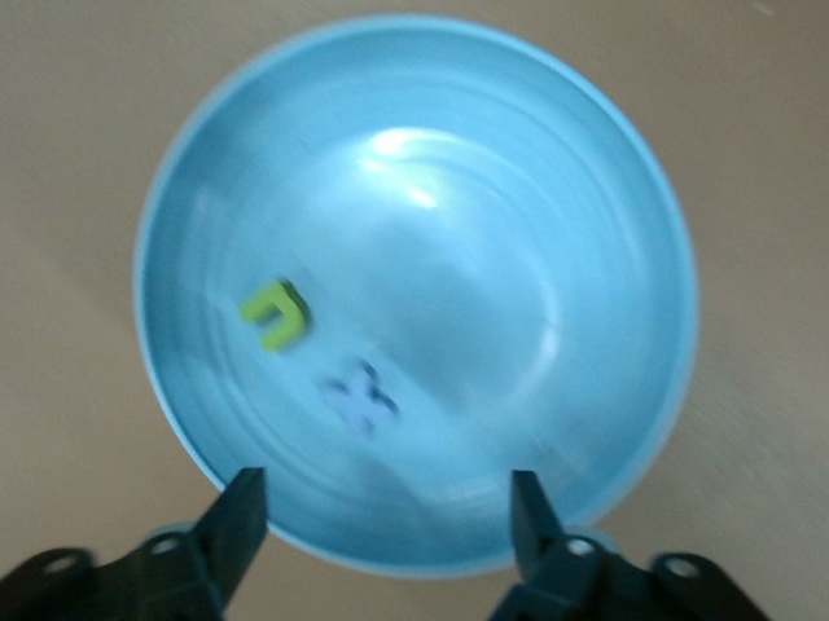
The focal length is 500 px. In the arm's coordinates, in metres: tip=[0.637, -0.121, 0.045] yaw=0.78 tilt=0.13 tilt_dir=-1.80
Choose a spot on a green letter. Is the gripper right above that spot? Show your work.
Green letter: at (294, 316)
Where the gripper would land: (405, 450)
Gap right in the image ~ -0.042 m
Gap up in the image ~ 0.057 m
Image right, in the arm's axes = (cos(yaw), sin(yaw)) = (cos(0.78), sin(0.78)) = (0.711, 0.703)
Image up, in the arm's axes = (-sin(yaw), cos(yaw)) = (-0.703, 0.711)
Move = gap right * image right + gap up * image up = -0.042 * (0.711, 0.703) + 0.057 * (-0.703, 0.711) = (-0.070, 0.011) m
Target = tip + move = (0.637, -0.121) + (-0.070, 0.011) = (0.567, -0.110) m
Length of the move = sqrt((-0.070)**2 + 0.011**2) = 0.071 m
Lined up (within 0.02 m)? 0.071 >= 0.02, so no
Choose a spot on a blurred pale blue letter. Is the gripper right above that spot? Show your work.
Blurred pale blue letter: at (360, 397)
Where the gripper would land: (405, 450)
Gap right in the image ~ -0.017 m
Gap up in the image ~ 0.023 m
Image right, in the arm's axes = (cos(yaw), sin(yaw)) = (cos(0.78), sin(0.78)) = (0.711, 0.703)
Image up, in the arm's axes = (-sin(yaw), cos(yaw)) = (-0.703, 0.711)
Move = gap right * image right + gap up * image up = -0.017 * (0.711, 0.703) + 0.023 * (-0.703, 0.711) = (-0.028, 0.004) m
Target = tip + move = (0.637, -0.121) + (-0.028, 0.004) = (0.609, -0.117) m
Length of the move = sqrt((-0.028)**2 + 0.004**2) = 0.028 m
Lined up (within 0.02 m)? 0.028 >= 0.02, so no
